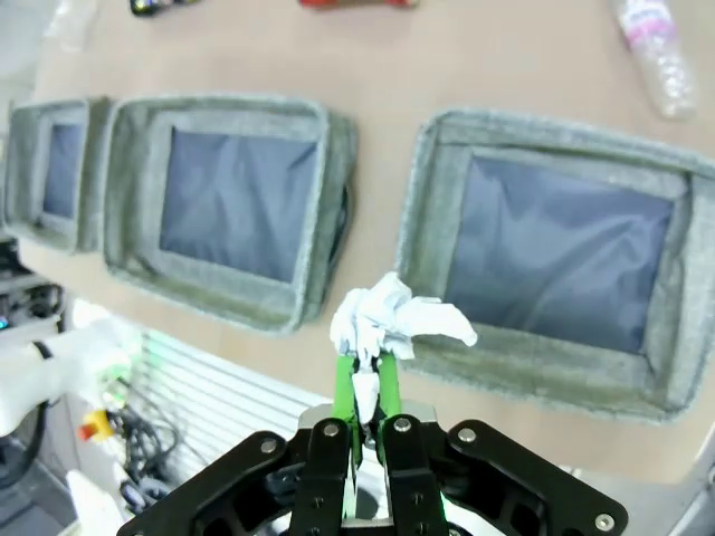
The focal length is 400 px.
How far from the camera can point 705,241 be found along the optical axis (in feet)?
0.81

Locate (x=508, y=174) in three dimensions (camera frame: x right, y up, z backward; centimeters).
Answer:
(14.0, 9.5, -35.1)

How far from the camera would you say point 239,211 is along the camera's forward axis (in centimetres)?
45.2

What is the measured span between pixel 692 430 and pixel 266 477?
1.571ft

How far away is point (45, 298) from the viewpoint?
6.417 ft

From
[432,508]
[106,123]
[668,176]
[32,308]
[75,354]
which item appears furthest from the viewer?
[32,308]

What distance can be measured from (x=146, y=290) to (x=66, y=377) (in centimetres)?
40.6

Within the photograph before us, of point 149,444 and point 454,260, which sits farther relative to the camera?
point 149,444

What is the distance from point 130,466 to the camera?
0.80 meters

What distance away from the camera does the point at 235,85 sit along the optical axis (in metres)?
0.43

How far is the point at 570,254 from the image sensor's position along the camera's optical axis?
0.34 metres

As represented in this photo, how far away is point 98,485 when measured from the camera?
2278mm

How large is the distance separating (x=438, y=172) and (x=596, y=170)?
0.489ft

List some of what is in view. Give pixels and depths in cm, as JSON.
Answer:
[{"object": "bottle", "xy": [654, 50], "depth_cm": 25.6}, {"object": "small white paper wad", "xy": [391, 318], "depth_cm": 14.1}]

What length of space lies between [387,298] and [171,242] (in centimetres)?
42.8

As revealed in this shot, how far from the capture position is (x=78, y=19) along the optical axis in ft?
1.69

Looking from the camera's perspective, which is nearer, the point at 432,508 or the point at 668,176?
the point at 432,508

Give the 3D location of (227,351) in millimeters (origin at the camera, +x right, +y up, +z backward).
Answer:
(-161, -91, -492)
